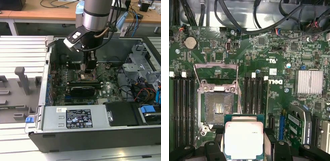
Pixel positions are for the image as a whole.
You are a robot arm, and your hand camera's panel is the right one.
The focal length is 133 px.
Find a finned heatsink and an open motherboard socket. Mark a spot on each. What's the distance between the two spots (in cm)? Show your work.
Finned heatsink: at (308, 82), depth: about 23.3 cm
Open motherboard socket: at (218, 108), depth: about 23.8 cm
Difference in the image plane: about 16.8 cm
Depth difference = 23.8 - 23.3 = 0.5 cm
Straight-line distance = sqrt(difference in the image plane^2 + depth difference^2) = sqrt(16.8^2 + 0.5^2) = 16.8 cm
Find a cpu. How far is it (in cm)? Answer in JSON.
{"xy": [243, 138], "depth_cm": 14.1}
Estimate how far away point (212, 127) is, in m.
0.243
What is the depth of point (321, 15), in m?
0.219
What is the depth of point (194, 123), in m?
0.243
